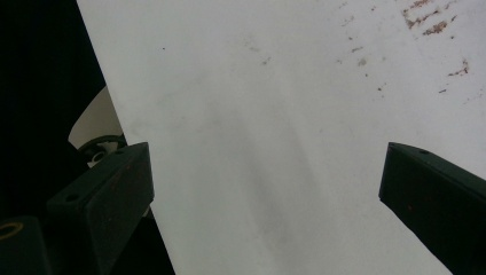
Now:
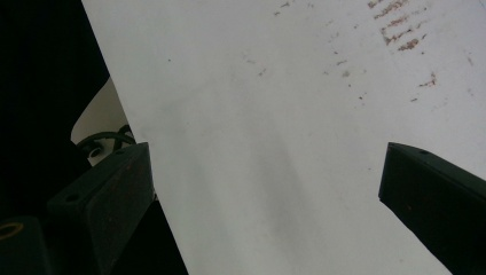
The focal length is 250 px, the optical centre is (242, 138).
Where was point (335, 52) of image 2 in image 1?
[349, 37]
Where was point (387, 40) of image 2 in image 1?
[410, 23]
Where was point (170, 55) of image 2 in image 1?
[164, 43]
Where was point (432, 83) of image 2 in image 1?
[464, 71]
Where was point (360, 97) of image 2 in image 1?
[379, 89]
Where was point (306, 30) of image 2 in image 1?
[316, 13]
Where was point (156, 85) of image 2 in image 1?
[149, 76]
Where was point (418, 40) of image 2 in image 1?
[447, 23]
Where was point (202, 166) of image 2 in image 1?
[198, 166]
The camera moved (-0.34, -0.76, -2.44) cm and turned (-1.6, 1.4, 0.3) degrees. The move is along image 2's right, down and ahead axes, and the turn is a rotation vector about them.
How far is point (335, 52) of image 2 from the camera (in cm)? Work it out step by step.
Same point in image 1: (349, 37)
Lens distortion: small
With the camera's turn undone = (349, 37) rotated by (1.6, -1.4, -0.3) degrees = (343, 29)
Disparity in y = 29 − 52 = -23 px
Pixels from centre = 29 − 138 = -109 px
Depth = (focal length × move down − pixels from centre × move ahead) ÷ disparity = (250 × (-0.76) − (-109) × (-2.44)) ÷ (-23) = (-190 − 265.96) ÷ (-23) = -455.96 ÷ (-23) = 19.8 cm
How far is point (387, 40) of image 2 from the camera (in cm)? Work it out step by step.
Same point in image 1: (410, 23)
Lens distortion: small
With the camera's turn undone = (410, 23) rotated by (1.6, -1.4, -0.3) degrees = (403, 15)
Disparity in y = 15 − 40 = -25 px
Pixels from centre = 15 − 138 = -123 px
Depth = (focal length × move down − pixels from centre × move ahead) ÷ disparity = (250 × (-0.76) − (-123) × (-2.44)) ÷ (-25) = (-190 − 300.12) ÷ (-25) = -490.12 ÷ (-25) = 19.6 cm
